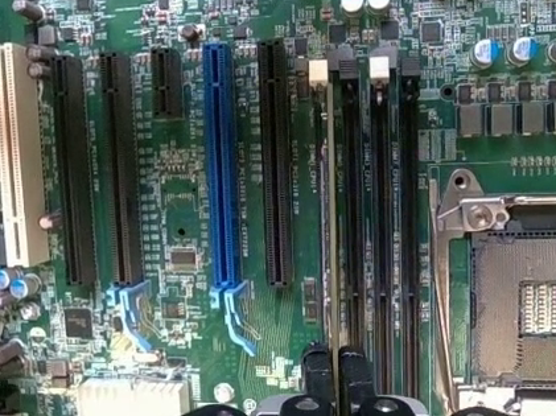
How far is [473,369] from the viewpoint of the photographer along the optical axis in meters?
0.190

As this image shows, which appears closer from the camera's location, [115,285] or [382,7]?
[382,7]

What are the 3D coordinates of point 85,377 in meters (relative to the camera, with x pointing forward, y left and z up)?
(0.220, 0.081, -0.071)

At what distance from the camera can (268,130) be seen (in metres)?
0.192

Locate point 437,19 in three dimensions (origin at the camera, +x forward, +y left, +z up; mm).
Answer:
(184, -57, 67)

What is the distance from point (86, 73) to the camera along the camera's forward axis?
206mm

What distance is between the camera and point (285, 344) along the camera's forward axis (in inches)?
8.00

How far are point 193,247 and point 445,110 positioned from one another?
4.27 inches

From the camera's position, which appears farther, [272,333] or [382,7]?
[272,333]

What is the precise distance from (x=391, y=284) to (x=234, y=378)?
0.073 meters

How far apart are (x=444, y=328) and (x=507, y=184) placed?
57mm

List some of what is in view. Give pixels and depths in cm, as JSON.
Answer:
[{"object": "bare green motherboard", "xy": [184, 217], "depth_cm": 20.6}, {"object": "ram", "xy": [330, 217], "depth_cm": 18.6}]

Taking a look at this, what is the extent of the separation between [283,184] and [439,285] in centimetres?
6.8

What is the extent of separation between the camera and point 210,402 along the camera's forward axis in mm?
211

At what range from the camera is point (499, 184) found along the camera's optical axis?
18.5cm

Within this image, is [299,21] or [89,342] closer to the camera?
[299,21]

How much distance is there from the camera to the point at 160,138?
0.670ft

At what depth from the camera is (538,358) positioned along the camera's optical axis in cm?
18.6
